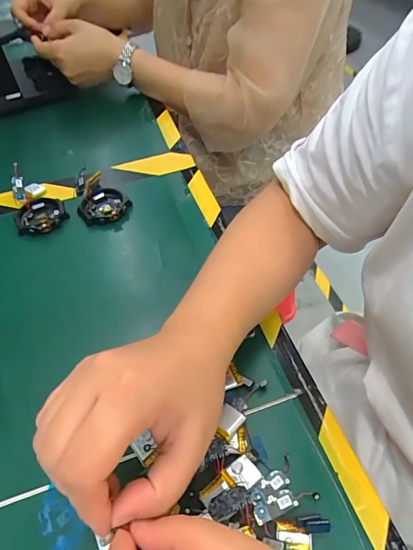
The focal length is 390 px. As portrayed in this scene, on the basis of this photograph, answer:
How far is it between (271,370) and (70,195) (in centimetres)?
31.3

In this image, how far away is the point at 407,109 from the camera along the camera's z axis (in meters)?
0.22

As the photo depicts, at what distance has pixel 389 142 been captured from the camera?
232mm

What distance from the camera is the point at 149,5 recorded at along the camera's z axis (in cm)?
72.8

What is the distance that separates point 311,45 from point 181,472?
20.76 inches

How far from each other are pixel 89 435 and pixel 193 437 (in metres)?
0.05

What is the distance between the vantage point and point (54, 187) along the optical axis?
0.45 meters

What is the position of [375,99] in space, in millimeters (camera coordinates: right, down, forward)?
(105, -109, 240)

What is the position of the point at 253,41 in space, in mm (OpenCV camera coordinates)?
(60, -300, 496)

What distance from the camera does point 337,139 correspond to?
28.0 centimetres

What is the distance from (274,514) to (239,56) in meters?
0.52

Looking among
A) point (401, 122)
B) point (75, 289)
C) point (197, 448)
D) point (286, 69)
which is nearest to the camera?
point (197, 448)

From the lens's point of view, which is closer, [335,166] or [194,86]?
[335,166]

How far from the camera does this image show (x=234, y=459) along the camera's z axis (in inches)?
10.39

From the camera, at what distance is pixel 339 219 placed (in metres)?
0.30

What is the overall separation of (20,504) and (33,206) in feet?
0.96

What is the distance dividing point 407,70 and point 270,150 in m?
0.47

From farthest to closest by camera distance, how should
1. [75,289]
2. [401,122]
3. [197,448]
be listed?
[75,289], [401,122], [197,448]

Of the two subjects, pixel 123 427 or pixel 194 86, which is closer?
pixel 123 427

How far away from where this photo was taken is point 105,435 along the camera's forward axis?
0.17 metres

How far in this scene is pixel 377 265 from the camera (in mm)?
289

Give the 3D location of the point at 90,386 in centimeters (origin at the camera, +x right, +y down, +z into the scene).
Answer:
(-5.5, 5.3, 18.3)
